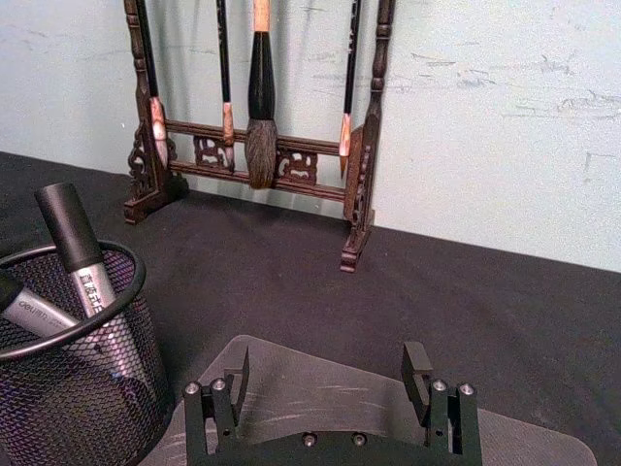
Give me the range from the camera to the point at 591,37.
29.7 centimetres.
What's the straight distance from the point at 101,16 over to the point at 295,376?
47.5 centimetres.
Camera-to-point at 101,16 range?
45.6 centimetres.
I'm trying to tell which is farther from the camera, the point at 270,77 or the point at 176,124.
The point at 176,124.
